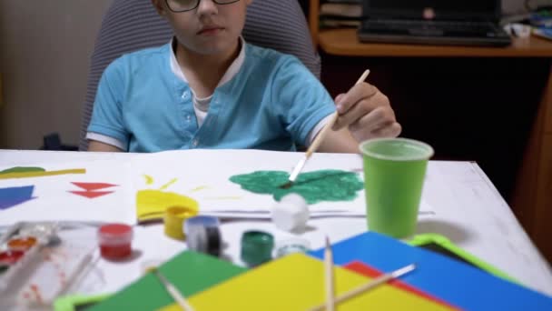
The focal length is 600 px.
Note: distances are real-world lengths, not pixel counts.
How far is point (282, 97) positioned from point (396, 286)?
71cm

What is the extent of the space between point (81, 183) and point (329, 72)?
1302 mm

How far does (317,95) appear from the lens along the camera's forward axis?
116 cm

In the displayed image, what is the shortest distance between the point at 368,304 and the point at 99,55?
1085mm

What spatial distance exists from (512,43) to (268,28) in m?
0.74

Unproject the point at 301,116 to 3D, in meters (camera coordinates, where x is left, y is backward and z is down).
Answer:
(-0.05, -1.14, -0.07)

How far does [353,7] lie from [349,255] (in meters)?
1.37

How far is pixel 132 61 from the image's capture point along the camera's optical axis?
124cm

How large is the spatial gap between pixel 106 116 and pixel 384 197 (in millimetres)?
733

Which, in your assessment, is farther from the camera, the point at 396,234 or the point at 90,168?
the point at 90,168

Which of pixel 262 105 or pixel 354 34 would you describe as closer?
pixel 262 105

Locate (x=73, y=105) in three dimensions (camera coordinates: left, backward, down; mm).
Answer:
(692, -2041, -173)

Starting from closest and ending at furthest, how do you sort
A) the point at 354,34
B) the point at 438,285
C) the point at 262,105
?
the point at 438,285, the point at 262,105, the point at 354,34

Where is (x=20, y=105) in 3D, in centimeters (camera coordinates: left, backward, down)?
(87, -203, -17)

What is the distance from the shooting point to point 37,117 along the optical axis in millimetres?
2049

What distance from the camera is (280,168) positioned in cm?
86

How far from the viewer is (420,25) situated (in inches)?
67.8

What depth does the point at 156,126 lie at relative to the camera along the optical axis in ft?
3.84

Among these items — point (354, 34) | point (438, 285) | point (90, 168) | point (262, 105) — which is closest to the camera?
point (438, 285)

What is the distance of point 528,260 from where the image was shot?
61 cm

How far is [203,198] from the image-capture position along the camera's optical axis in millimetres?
738

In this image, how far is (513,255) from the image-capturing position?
24.5 inches
